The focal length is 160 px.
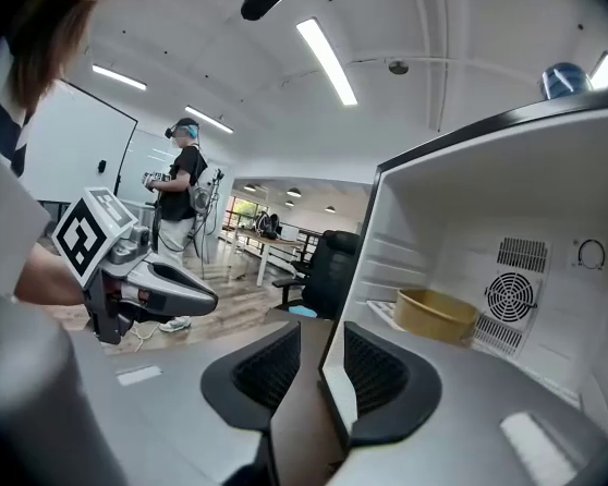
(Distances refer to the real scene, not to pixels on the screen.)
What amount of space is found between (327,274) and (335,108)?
10.481 ft

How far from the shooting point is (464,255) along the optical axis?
250 mm

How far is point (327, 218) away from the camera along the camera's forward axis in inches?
169.15

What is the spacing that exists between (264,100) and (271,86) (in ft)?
1.769

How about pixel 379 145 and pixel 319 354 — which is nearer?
pixel 319 354

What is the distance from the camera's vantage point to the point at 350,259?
1287mm

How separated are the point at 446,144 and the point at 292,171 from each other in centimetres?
384.6

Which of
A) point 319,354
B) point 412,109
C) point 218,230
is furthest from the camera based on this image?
point 218,230

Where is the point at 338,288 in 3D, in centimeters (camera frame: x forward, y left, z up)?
(128.8, -27.3, -36.8)

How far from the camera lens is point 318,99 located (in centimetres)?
253.3

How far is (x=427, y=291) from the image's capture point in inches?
11.30

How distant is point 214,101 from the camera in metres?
2.976

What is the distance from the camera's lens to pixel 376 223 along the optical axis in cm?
27.7

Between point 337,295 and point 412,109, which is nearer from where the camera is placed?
point 337,295

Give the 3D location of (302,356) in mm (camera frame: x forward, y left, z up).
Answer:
(399, 9, -308)

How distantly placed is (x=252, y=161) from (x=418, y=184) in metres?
5.016

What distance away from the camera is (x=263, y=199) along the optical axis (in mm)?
5161
